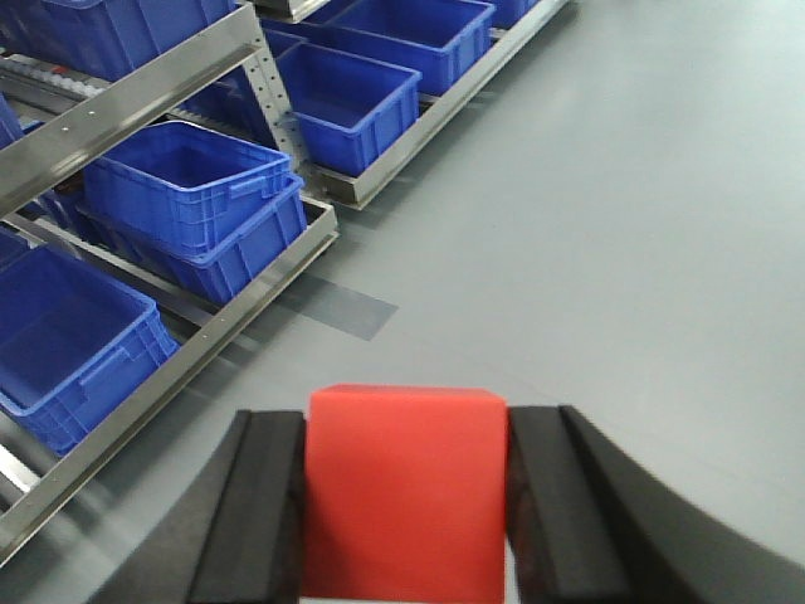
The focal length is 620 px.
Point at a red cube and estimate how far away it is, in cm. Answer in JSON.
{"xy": [405, 492], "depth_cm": 10.4}
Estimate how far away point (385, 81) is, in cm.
202.7
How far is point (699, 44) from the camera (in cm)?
223.8
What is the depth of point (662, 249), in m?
1.52
